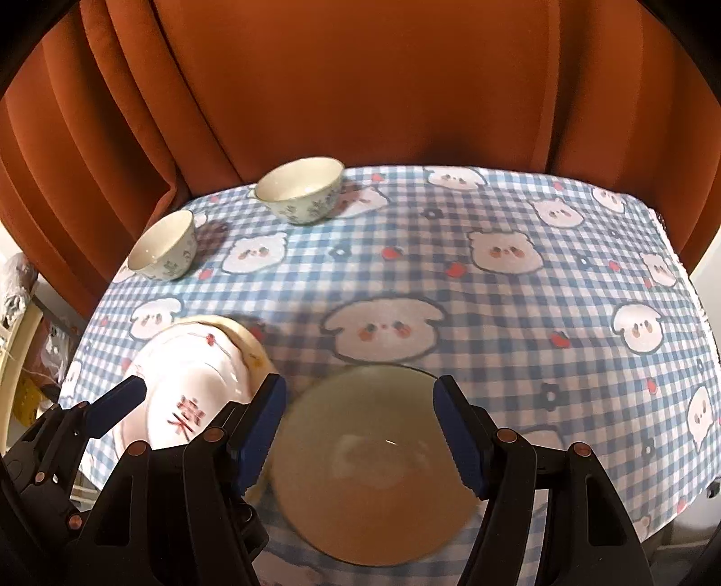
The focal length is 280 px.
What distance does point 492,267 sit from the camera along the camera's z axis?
0.292 m

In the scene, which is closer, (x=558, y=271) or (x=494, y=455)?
(x=494, y=455)

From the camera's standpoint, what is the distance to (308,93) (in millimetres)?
332

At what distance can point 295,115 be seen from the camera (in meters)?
0.367

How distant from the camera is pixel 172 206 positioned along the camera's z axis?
0.472m

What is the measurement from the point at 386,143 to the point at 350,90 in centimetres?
11.3

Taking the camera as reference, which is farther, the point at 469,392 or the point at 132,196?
the point at 132,196

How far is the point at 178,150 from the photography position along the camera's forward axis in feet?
1.256

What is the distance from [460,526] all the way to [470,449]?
0.276ft

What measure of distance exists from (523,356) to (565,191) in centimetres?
36.0

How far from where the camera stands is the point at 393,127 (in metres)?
0.380

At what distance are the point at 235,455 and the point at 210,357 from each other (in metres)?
0.186

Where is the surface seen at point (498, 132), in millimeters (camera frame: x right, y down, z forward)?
(230, -291, 346)

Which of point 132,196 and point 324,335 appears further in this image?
point 132,196

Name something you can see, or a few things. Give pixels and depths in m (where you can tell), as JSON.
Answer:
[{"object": "plain beige bowl", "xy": [370, 473]}, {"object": "blue checked tablecloth", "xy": [496, 316], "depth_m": 0.256}, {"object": "plate", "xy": [198, 374], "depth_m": 0.227}]

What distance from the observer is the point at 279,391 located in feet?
0.352

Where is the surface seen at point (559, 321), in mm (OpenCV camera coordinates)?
(214, 13, 240)

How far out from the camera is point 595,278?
0.262 meters
